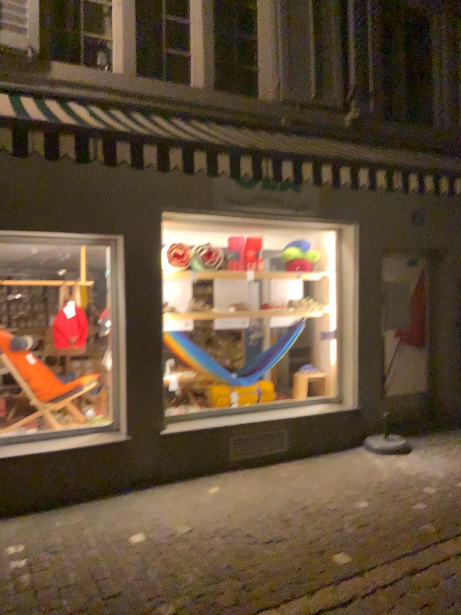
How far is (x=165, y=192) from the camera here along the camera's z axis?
466 centimetres

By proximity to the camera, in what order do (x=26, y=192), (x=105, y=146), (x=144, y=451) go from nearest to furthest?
(x=105, y=146) → (x=26, y=192) → (x=144, y=451)

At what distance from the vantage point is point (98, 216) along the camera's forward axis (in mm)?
4430

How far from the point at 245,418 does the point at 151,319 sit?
131 centimetres

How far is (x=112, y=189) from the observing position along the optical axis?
4.45m

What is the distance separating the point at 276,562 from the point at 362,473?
1.57 meters

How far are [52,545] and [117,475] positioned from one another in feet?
3.08

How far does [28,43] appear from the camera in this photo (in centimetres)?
406

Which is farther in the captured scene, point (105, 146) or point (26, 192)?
point (26, 192)

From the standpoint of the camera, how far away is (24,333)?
4.45 metres

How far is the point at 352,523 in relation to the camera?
378 centimetres

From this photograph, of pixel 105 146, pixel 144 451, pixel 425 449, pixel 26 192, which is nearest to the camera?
pixel 105 146

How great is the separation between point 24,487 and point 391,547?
2.79 m

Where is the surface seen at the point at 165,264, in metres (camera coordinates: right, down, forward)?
(-0.57, -0.32, 4.60)

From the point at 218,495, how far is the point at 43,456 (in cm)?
146

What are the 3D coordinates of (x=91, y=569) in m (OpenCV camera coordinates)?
(-0.86, 1.68, 3.23)

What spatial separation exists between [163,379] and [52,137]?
2.38m

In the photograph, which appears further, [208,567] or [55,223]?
[55,223]

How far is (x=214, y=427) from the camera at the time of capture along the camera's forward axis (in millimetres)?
4820

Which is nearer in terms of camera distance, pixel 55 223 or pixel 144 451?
pixel 55 223

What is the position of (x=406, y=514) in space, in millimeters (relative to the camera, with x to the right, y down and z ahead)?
(1323, 1601, 3879)

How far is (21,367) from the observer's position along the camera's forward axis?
4.42m

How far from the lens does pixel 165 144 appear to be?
3.36 metres
